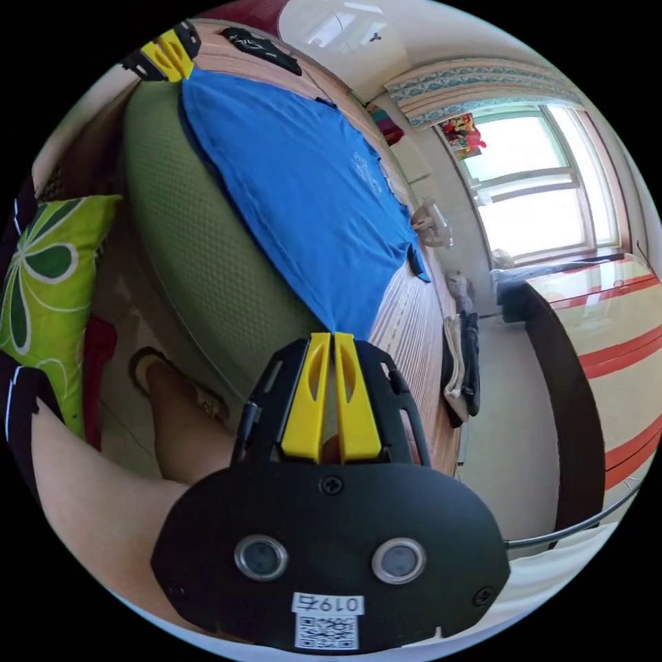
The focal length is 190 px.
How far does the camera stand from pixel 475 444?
1.334m

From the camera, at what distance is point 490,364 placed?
6.193ft

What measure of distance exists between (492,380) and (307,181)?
8.148 ft

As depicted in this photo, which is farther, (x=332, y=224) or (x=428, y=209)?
(x=428, y=209)

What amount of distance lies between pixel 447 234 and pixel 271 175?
1.285 meters

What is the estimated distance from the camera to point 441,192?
5.685ft

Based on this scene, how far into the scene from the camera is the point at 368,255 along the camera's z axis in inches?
16.53

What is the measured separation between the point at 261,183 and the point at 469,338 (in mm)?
1086

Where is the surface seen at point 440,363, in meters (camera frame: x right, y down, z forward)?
(0.507, 0.132, 0.830)

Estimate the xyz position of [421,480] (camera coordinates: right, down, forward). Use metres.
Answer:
(0.026, 0.042, 0.044)

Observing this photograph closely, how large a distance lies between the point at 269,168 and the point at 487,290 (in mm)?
2968

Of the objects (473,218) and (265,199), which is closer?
(265,199)

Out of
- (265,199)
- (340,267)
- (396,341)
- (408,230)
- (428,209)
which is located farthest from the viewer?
(428,209)

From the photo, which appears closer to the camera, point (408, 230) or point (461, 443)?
point (408, 230)

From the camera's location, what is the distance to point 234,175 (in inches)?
7.59

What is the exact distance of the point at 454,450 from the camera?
102.3cm

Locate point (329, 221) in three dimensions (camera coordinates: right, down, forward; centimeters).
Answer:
(-0.7, -21.5, 33.0)

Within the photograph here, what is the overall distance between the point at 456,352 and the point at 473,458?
4.061 feet

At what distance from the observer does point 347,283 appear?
337 mm

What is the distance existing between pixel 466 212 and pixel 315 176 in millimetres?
2469

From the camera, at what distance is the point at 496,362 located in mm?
1856

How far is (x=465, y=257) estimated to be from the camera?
6.730ft

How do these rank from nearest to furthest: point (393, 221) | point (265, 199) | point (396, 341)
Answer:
point (265, 199) < point (396, 341) < point (393, 221)
